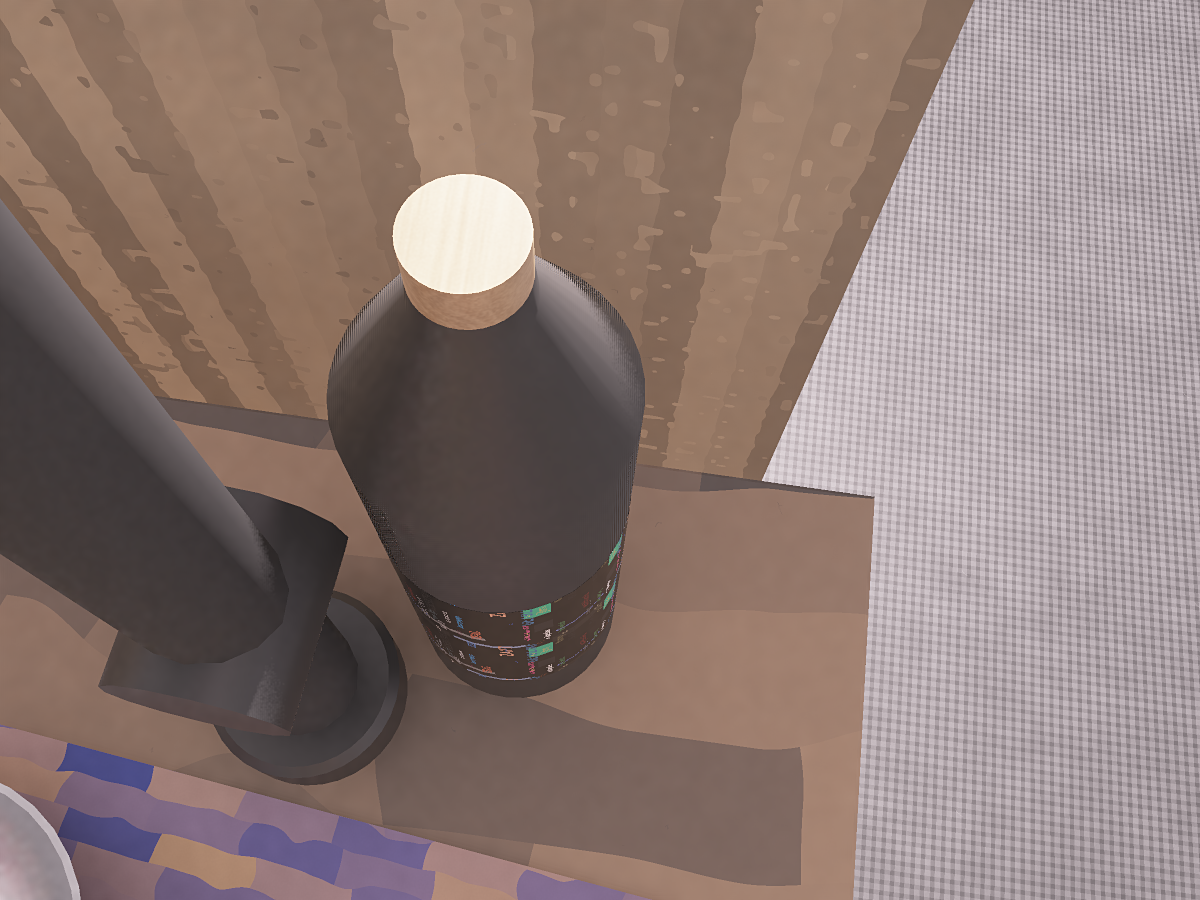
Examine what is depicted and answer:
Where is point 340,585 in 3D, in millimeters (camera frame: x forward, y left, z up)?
(537, 120, -63)

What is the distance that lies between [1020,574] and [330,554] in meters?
1.317

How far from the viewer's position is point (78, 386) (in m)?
0.209

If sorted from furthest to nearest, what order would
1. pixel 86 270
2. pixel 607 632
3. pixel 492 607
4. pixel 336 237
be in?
pixel 86 270 > pixel 336 237 > pixel 607 632 > pixel 492 607

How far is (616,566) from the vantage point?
1.374 feet

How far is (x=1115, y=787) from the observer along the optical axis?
1425 millimetres

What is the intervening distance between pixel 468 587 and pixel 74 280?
2.406ft

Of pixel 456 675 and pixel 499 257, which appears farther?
pixel 456 675

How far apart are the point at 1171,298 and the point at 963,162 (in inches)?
14.25

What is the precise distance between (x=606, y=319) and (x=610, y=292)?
1.760 feet

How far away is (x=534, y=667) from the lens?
1.517 feet

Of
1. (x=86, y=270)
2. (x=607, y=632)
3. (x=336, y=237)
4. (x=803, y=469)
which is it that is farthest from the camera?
(x=803, y=469)

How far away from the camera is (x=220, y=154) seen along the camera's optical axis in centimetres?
74.9

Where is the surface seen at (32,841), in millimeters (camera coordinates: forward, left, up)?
(471, 231, -159)

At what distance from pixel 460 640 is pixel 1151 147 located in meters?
1.718

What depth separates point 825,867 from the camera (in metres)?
0.496

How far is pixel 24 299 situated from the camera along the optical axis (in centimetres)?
18.7

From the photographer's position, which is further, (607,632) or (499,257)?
(607,632)

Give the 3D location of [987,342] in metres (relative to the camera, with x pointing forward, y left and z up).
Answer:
(1.653, -0.552, 0.153)

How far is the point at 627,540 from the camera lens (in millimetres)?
549

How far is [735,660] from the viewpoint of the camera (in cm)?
52.9

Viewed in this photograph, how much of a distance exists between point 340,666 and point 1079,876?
1228mm

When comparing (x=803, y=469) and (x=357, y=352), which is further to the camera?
(x=803, y=469)
